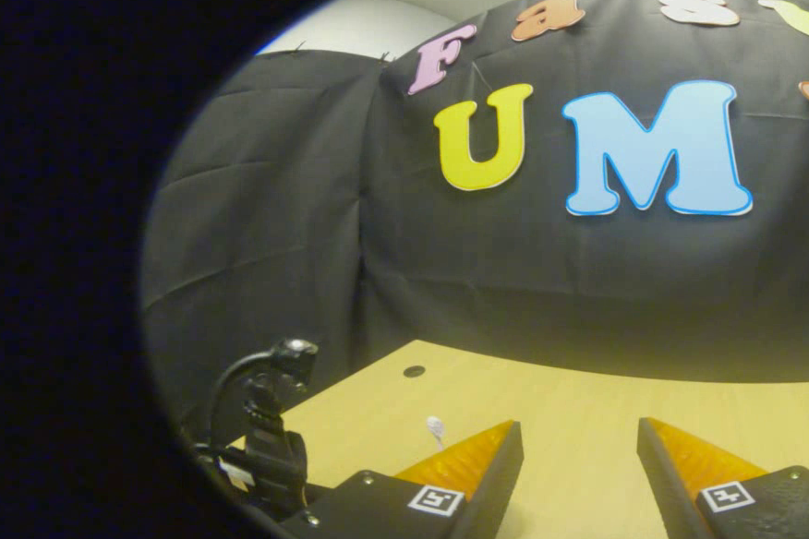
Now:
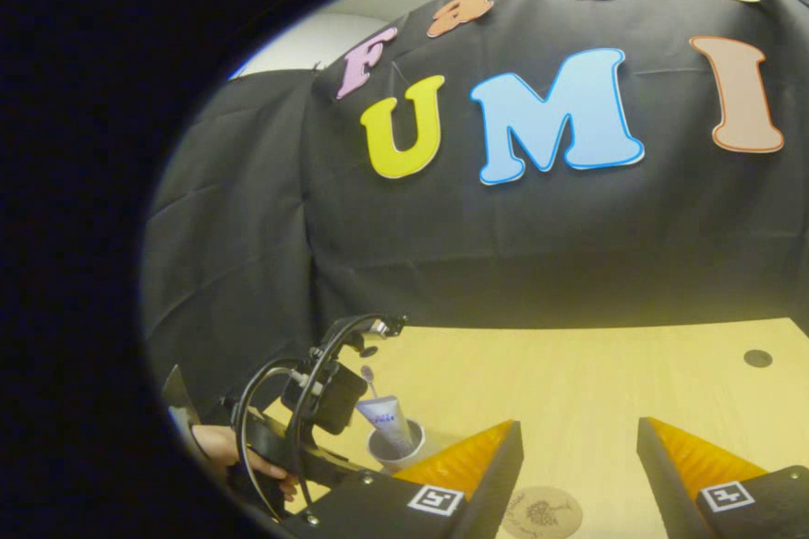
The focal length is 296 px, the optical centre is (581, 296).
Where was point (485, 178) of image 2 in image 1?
[572, 207]
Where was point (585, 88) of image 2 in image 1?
[693, 123]
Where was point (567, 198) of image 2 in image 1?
[662, 242]
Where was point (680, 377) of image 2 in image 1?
[753, 440]
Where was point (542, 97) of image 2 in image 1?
[646, 126]
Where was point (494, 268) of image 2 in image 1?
[568, 304]
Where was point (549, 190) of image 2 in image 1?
[642, 230]
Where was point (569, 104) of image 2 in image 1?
[675, 139]
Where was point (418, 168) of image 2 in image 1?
[495, 183]
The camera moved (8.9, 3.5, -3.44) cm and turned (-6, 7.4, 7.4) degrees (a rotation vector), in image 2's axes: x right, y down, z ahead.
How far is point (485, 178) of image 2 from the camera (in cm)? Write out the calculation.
Same point in image 1: (572, 207)
Lens distortion: too large to triangulate
Depth ≈ 56.7 cm
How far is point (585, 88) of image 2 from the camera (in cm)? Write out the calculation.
Same point in image 1: (693, 123)
Lens distortion: too large to triangulate
Depth ≈ 42.0 cm
